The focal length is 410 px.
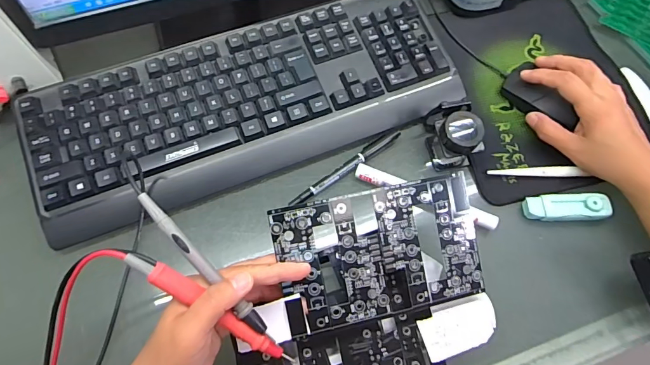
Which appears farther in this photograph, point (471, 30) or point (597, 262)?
point (471, 30)

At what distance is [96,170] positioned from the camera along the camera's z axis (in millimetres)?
379

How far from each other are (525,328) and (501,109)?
0.228 meters

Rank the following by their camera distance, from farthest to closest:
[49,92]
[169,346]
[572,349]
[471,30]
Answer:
[471,30] > [49,92] > [572,349] > [169,346]

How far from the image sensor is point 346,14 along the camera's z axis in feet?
1.471

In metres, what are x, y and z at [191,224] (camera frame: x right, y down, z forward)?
(-0.127, 0.040, 0.389)

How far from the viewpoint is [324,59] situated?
1.416 feet

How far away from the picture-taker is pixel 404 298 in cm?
34.5

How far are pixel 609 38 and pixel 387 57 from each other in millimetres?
275

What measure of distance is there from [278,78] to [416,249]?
0.720ft

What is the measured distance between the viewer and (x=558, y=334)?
373mm

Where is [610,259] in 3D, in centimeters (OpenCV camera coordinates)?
(27.5, 7.4, 39.2)

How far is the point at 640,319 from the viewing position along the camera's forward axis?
366 millimetres

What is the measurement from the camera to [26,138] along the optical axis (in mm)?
386

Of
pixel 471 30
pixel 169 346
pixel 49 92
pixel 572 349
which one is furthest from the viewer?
pixel 471 30

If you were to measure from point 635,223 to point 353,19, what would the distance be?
0.347 m

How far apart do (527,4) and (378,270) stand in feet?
1.320

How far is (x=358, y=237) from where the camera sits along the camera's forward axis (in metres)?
0.324

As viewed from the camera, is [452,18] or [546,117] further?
[452,18]

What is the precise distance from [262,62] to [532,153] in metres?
0.298

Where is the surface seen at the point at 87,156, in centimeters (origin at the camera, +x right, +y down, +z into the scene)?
(-22.3, -2.5, 38.3)

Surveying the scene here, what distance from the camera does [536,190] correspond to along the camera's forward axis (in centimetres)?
41.4

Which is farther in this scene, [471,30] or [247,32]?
[471,30]
